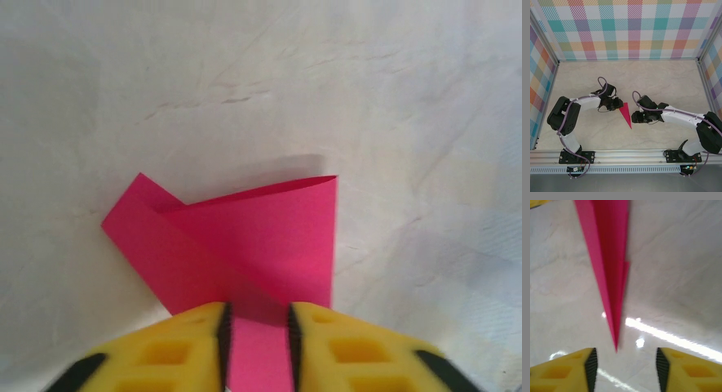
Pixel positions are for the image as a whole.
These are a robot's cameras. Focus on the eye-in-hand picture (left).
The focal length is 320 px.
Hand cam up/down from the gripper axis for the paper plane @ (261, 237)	up
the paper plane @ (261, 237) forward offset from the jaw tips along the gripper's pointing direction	22 millimetres
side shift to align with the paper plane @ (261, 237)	1 millimetre to the right
